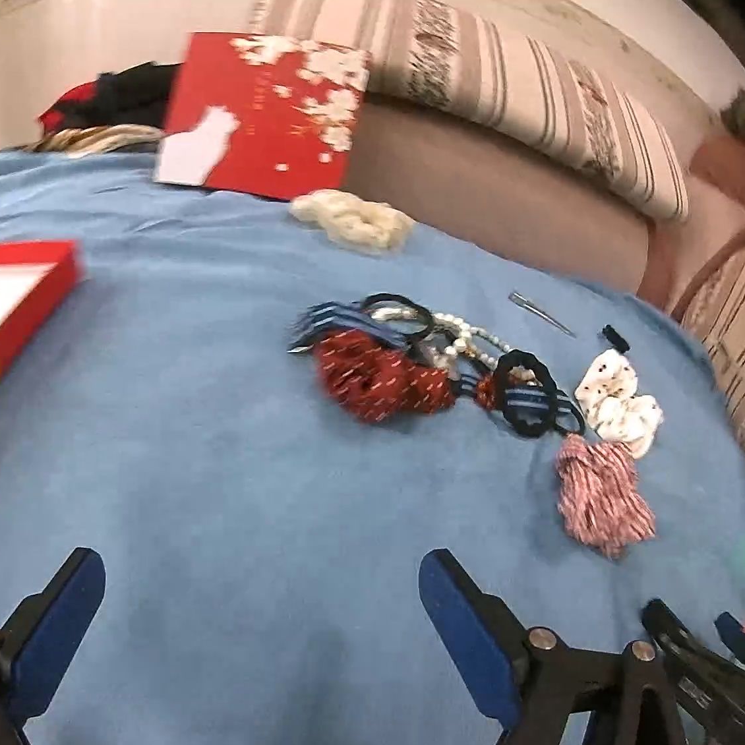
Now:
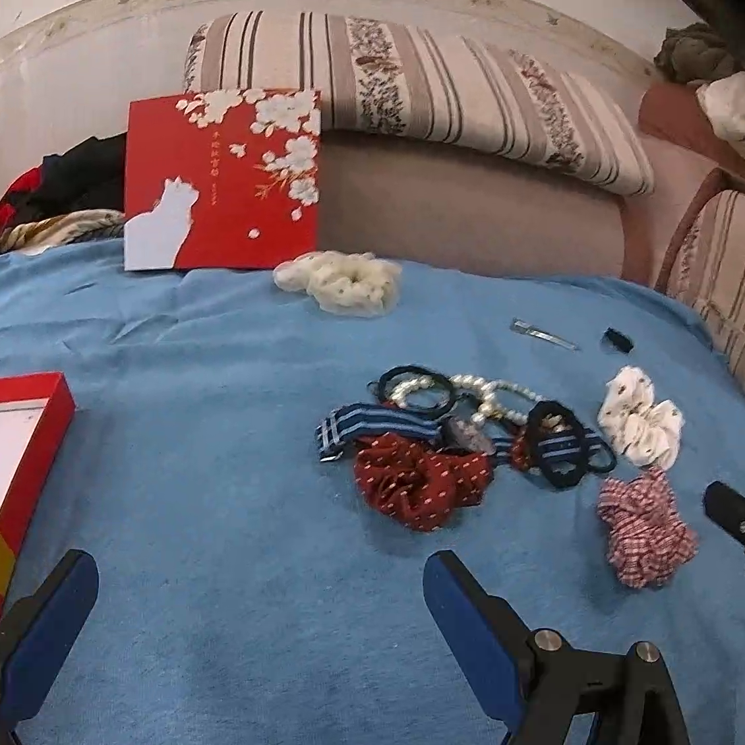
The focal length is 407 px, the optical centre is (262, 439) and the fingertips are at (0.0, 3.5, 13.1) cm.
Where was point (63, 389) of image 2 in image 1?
[73, 256]
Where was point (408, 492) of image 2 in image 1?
[361, 380]
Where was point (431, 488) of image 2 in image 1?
[382, 376]
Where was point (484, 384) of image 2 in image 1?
[463, 324]
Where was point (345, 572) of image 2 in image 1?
[288, 443]
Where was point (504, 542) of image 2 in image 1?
[454, 465]
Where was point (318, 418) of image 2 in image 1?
[297, 315]
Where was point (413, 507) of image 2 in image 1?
[363, 395]
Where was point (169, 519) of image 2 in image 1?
[141, 374]
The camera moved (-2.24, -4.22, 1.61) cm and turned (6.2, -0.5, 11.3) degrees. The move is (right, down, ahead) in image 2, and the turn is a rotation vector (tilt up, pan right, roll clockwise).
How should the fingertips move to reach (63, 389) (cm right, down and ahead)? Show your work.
In image 1: (73, 256)
Lens distortion: too large to triangulate
Depth: about 24.8 cm
Right of the camera: about -13.3 cm
Down from the camera: about -3.3 cm
Offset = (right, down, depth) - fingertips = (-13.3, -3.3, 24.8) - (0.0, 3.5, 13.1) = (-13.3, -6.8, 11.7) cm
Between the fingers? no
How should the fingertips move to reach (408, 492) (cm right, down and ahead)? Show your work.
In image 1: (361, 380)
Lens distortion: small
Corrected for the turn = (361, 380) rotated by (-6.2, 0.5, -11.3) degrees = (354, 406)
Shift in y = 406 - 492 = -86 px
Pixels from centre = 406 - 439 = -33 px
Depth = (focal length * move down - pixels from centre * move ahead) / shift = (407 * (-4.22) - (-33) * 1.61) / (-86) = (-1717.54 - (-53.13)) / (-86) = -1664.41 / (-86) = 19.4 cm
Right of the camera: about 7.3 cm
Down from the camera: about 2.7 cm
Offset = (right, down, depth) - fingertips = (7.3, 2.7, 19.4) - (0.0, 3.5, 13.1) = (7.3, -0.8, 6.3) cm
Between the fingers? no
